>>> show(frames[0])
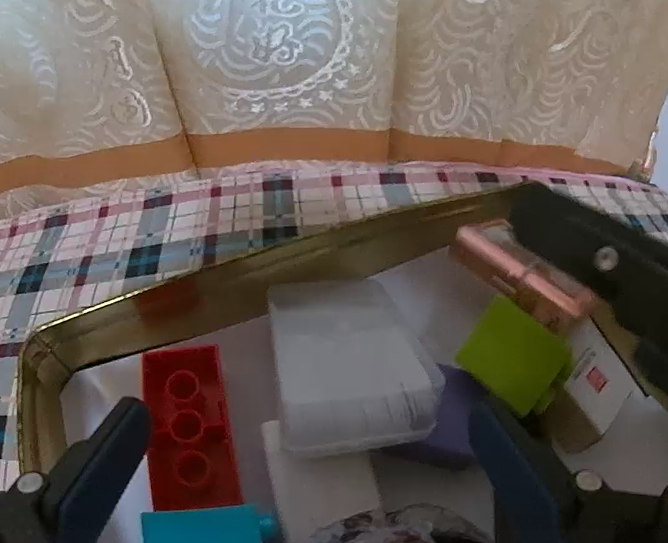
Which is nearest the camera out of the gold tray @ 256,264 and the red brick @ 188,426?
red brick
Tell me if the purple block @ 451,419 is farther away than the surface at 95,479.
Yes
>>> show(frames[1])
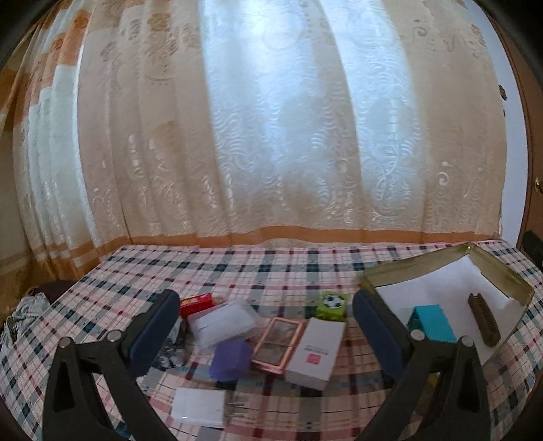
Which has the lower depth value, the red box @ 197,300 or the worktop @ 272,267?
red box
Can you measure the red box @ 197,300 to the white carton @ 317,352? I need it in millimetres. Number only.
160
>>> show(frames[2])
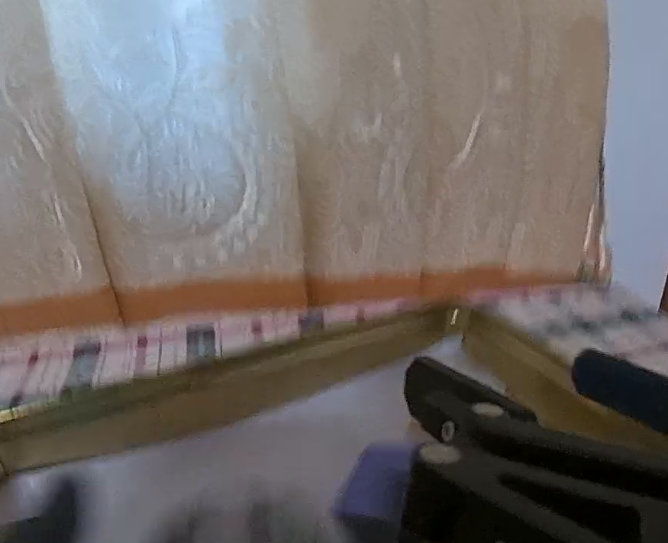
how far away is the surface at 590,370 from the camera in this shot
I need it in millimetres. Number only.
161
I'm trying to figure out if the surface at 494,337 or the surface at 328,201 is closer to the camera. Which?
surface at 494,337
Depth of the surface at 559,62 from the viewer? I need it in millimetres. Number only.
349
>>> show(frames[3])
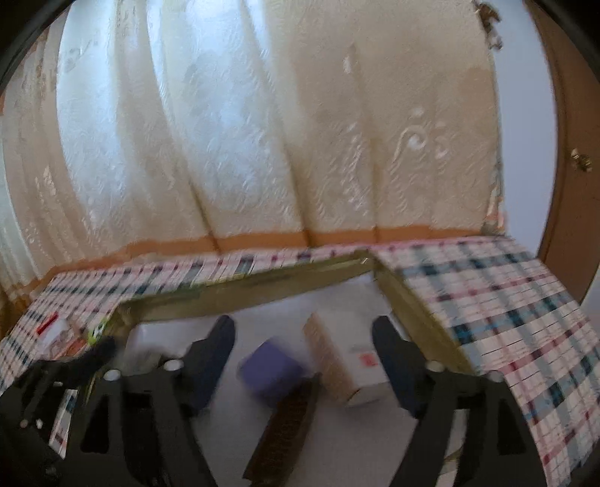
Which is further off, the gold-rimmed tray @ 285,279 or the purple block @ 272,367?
gold-rimmed tray
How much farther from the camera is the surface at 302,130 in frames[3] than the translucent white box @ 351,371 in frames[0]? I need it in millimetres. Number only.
131
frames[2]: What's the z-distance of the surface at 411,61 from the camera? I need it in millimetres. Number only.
319
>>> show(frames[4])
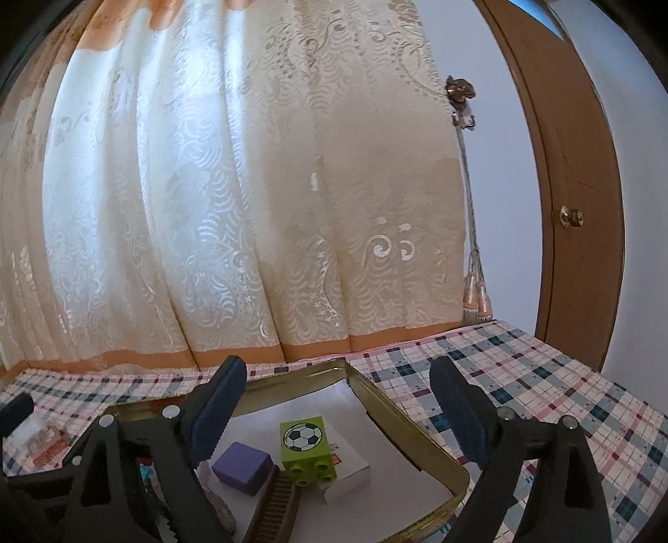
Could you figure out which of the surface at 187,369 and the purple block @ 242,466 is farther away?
surface at 187,369
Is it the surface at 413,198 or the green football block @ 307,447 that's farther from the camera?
surface at 413,198
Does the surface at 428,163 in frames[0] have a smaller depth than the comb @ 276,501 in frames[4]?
No
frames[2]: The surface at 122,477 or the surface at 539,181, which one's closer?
surface at 122,477
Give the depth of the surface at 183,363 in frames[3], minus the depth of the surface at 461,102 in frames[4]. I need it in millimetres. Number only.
-297
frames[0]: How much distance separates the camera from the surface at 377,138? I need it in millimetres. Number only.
274
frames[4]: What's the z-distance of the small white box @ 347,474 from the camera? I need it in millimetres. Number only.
145
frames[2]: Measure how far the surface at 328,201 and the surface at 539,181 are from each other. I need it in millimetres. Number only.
199
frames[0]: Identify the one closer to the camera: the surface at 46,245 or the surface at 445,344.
surface at 445,344
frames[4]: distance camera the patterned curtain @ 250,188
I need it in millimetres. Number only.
307
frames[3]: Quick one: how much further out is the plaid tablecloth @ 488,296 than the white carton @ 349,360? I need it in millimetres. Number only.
65
